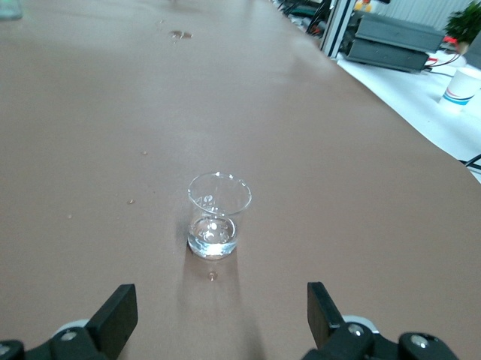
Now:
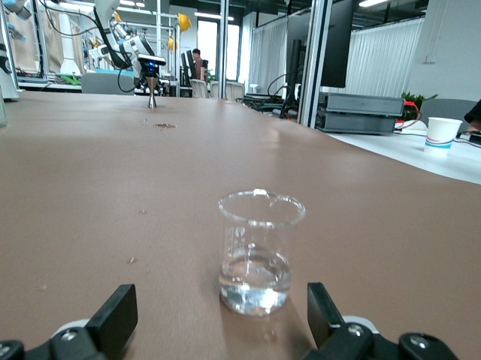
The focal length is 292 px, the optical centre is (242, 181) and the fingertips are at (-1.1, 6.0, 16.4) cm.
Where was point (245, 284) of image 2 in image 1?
[204, 240]
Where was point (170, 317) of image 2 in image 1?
[150, 253]
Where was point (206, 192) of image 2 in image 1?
[203, 135]
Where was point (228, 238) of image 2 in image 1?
[197, 203]
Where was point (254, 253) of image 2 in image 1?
[215, 215]
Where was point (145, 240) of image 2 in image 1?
[143, 183]
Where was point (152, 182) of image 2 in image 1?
[156, 117]
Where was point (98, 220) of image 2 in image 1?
[107, 158]
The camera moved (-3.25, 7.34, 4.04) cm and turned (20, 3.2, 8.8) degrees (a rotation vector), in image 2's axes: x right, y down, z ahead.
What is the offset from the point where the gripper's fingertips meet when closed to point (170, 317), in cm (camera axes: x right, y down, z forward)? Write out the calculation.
In image 1: (150, 253)
Lens distortion: small
With the camera's turn undone = (150, 253) rotated by (-20, -3.2, -8.8) degrees = (137, 398)
Shift in y = 398 - 317 = 81 px
Pixels from centre = 398 - 181 = 217 px
Depth = (focal length * move down - pixels from centre * move ahead) / shift = (292 * 7.34 - 217 * 4.04) / 81 = (2143.28 - 876.68) / 81 = 1266.6 / 81 = 15.6 cm
Right of the camera = (x - centre x) * depth / focal length = (170 - 242) * 15.6 / 292 = -3.8 cm
Down from the camera = (y - centre y) * depth / focal length = (317 - 181) * 15.6 / 292 = 7.3 cm
From the fingertips = (right, down, depth) - fingertips = (-3.8, 7.3, 15.6) - (-1.1, 6.0, 16.4) = (-2.7, 1.3, -0.8) cm
Would the fingertips close on that exact spot? maybe
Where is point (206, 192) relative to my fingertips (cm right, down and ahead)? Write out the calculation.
In image 1: (203, 135)
Lens distortion: small
With the camera's turn undone = (203, 135) rotated by (-20, -3.2, -8.8) degrees = (187, 246)
Shift in y = 246 - 192 = 54 px
Pixels from centre = 246 - 181 = 65 px
Depth = (focal length * move down - pixels from centre * move ahead) / shift = (292 * 7.34 - 65 * 4.04) / 54 = (2143.28 - 262.6) / 54 = 1880.68 / 54 = 34.8 cm
Right of the camera = (x - centre x) * depth / focal length = (206 - 242) * 34.8 / 292 = -4.3 cm
Down from the camera = (y - centre y) * depth / focal length = (192 - 181) * 34.8 / 292 = 1.3 cm
From the fingertips = (right, down, depth) - fingertips = (-4.3, 1.3, 34.8) - (-1.1, 6.0, 16.4) = (-3.2, -4.7, 18.4) cm
Would the fingertips close on that exact spot? no
